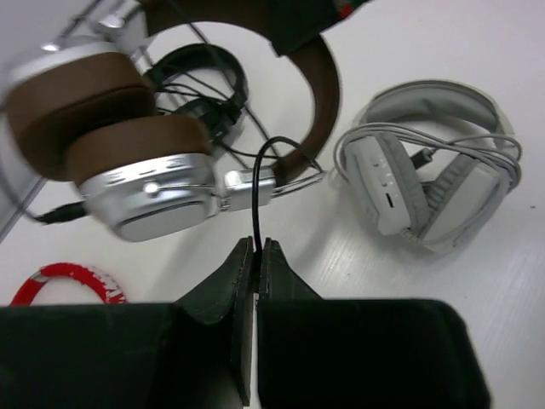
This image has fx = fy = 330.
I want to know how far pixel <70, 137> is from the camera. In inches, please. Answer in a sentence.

I'd say 6.5 in.

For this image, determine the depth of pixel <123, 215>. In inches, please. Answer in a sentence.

The camera is 6.2 in from pixel <123, 215>.

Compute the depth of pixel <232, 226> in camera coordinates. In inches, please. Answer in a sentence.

Its depth is about 17.1 in.

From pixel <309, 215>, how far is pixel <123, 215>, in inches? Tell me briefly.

Somewhere around 11.3 in.

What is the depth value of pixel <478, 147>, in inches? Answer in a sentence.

It's roughly 13.0 in from the lens.

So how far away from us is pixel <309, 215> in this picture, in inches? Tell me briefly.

Around 16.6 in.

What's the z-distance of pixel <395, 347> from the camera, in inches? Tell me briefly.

Depth: 1.2 in.

